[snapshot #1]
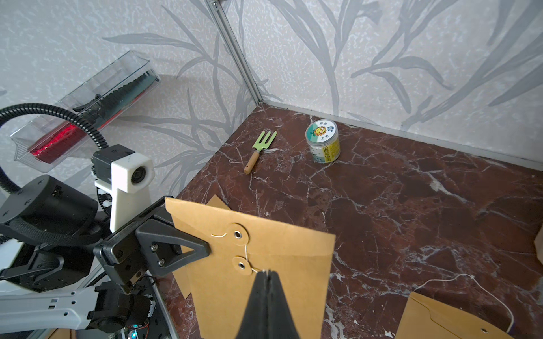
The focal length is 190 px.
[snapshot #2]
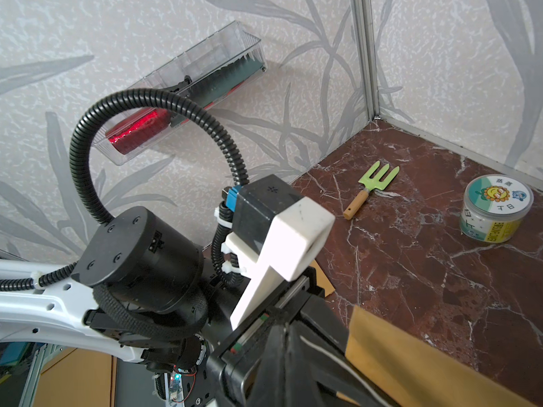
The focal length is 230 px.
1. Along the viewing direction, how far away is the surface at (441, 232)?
Looks like 44 centimeters.
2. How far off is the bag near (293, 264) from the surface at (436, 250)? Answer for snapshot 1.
Close to 35 centimeters.
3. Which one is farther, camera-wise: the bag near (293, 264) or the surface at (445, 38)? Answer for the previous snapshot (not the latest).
The surface at (445, 38) is farther.
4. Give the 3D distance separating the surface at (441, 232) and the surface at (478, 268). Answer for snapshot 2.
Estimated: 8 centimeters.
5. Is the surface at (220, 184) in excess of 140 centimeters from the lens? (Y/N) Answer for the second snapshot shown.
N
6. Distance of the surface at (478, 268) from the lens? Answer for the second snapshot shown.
Its depth is about 38 centimeters.
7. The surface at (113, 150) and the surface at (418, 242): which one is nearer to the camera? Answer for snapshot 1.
Looks like the surface at (113, 150).
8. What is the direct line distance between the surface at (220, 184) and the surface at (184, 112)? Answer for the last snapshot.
56 centimeters
